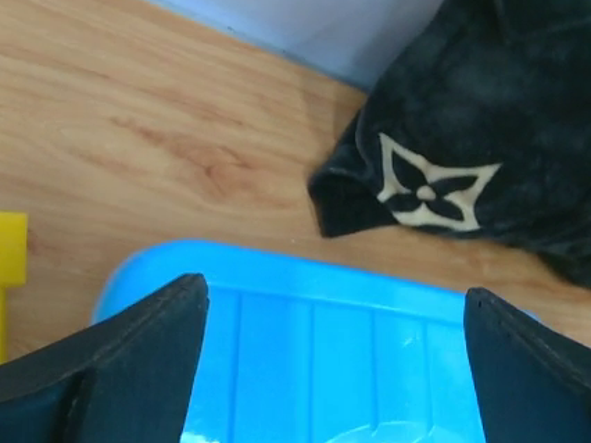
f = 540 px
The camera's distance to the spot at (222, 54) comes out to 0.535 m.
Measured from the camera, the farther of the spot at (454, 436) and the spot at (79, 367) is the spot at (454, 436).
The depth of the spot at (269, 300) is 0.262 m.
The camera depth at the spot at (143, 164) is 0.453 m.
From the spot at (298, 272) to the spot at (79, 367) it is 0.193 m.
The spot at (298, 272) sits 0.277 m from the camera.
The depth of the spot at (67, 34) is 0.450 m.
